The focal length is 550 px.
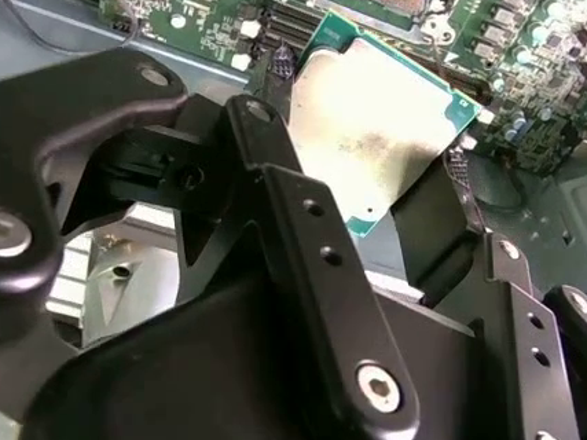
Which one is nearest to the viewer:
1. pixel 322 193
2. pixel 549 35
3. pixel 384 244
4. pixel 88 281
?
pixel 322 193

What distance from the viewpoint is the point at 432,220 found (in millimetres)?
146

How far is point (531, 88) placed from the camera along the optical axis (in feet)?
1.076

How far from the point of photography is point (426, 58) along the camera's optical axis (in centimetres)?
31.9

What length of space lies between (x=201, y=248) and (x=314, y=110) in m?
0.051

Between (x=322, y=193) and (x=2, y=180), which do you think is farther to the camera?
(x=322, y=193)

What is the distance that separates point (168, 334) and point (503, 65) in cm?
30.6

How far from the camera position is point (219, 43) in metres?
0.325

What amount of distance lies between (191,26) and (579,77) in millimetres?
230

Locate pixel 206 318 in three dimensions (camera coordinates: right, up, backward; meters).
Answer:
(-0.012, -0.013, -0.074)

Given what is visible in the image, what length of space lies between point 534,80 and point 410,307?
0.907ft

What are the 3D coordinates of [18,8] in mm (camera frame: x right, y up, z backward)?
(-148, 114, -304)

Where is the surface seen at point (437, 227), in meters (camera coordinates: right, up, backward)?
(0.038, -0.002, -0.143)

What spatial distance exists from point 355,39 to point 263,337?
0.085m

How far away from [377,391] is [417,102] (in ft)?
0.305

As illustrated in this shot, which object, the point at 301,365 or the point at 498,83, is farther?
the point at 498,83

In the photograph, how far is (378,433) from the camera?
0.062m

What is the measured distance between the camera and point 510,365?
0.086 meters

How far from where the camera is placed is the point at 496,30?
301mm

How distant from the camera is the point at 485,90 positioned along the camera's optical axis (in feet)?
1.066

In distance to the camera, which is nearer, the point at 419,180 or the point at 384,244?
the point at 419,180

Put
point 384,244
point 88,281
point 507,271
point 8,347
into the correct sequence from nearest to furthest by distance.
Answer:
point 8,347, point 507,271, point 384,244, point 88,281

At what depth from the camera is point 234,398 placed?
66mm
